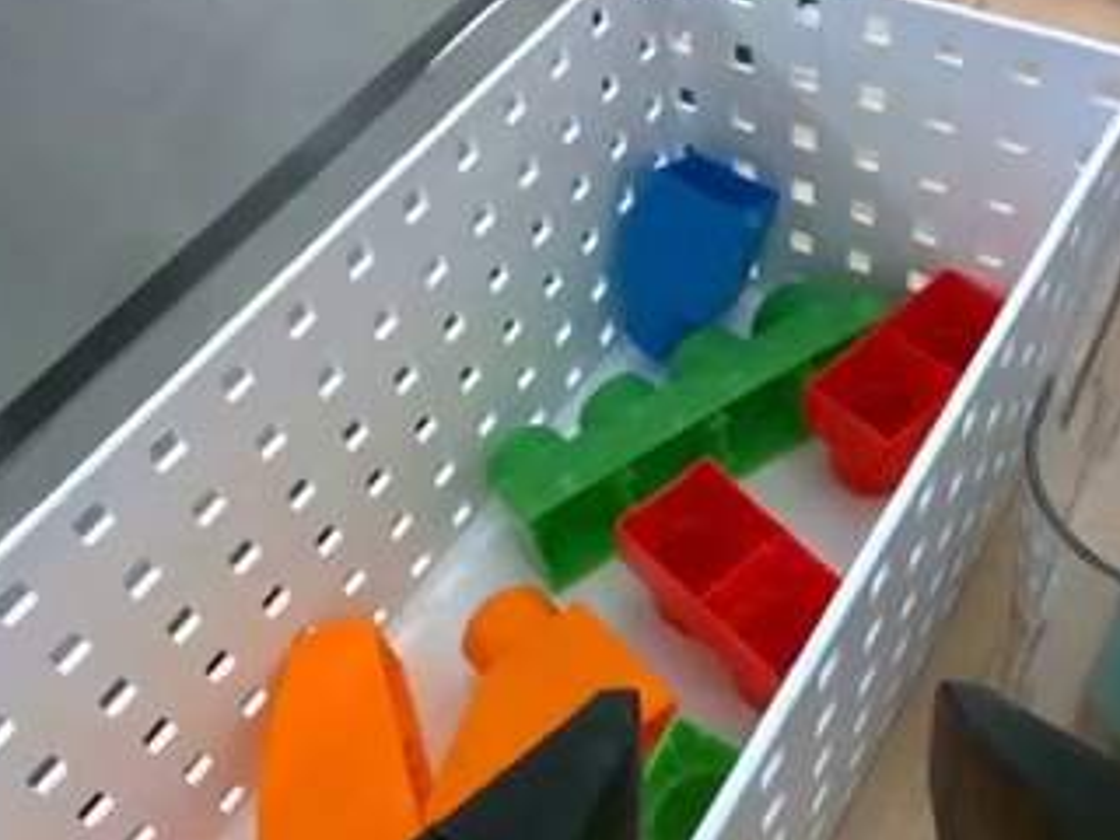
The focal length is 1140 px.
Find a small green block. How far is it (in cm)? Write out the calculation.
Position in the image: (726, 414)
Opposite edges: (520, 521), (888, 303)
Span in the image = sqrt((888 - 520)**2 + (521 - 303)**2) = 428 px
Real span ~ 12.8 cm
Distance = focal length * real span / span in the image = 1140 * 12.8 / 428 = 34.1 cm
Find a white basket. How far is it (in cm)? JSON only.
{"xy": [1, 796], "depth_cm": 22.2}
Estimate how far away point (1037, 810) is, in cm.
7.9
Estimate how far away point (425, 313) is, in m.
0.283
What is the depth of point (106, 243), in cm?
171.9
